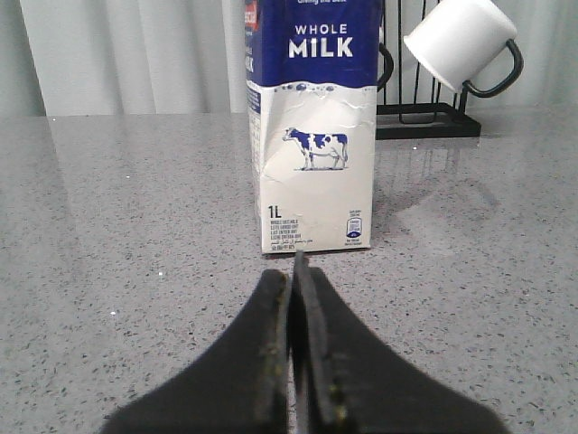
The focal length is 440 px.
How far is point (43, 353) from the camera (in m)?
0.223
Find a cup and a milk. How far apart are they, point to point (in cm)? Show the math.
Cup: at (461, 36), depth: about 46.7 cm
Milk: at (310, 50), depth: about 24.7 cm
Difference in the image plane: about 18.9 cm
Depth difference = 46.7 - 24.7 = 22.0 cm
Total distance = sqrt(difference in the image plane^2 + depth difference^2) = sqrt(18.9^2 + 22.0^2) = 29.0 cm
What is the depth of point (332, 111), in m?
0.259
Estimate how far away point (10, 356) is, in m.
0.221
